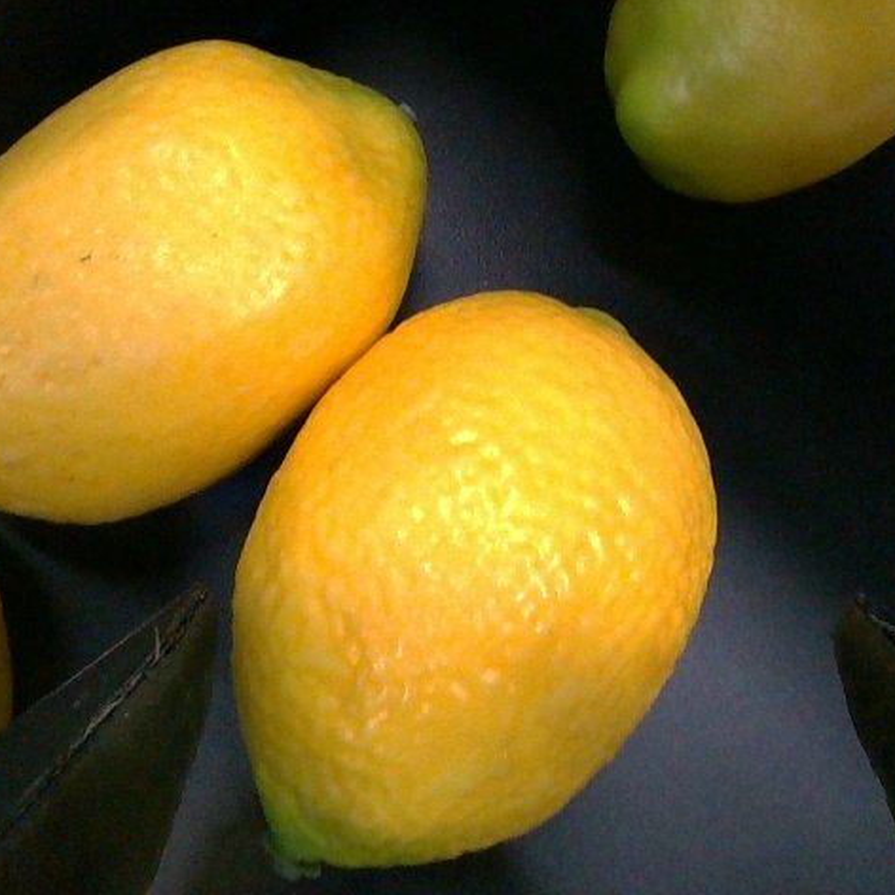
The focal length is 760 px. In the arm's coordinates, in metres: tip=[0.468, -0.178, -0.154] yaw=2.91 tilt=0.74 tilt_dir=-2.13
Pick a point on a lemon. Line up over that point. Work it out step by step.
Lemon: at (474, 594)
Spot straight below the gripper: (522, 618)
Gap right in the picture ≈ -0.011 m
Gap up in the picture ≈ 0.004 m
Picture right, in the arm's axes = (cos(yaw), sin(yaw)) = (cos(2.91), sin(2.91)) = (-0.973, 0.230)
Picture up, in the arm's axes = (-sin(yaw), cos(yaw)) = (-0.230, -0.973)
Move = gap right × picture right + gap up × picture up = -0.011 × (-0.973, 0.230) + 0.004 × (-0.230, -0.973) = (0.010, -0.006) m
New position = tip + move = (0.468, -0.178) + (0.010, -0.006) = (0.478, -0.184) m
Distance to move = √(0.010² + (-0.006)²) = 0.012 m
Lined up already (within 0.02 m)? 0.012 < 0.02, so yes
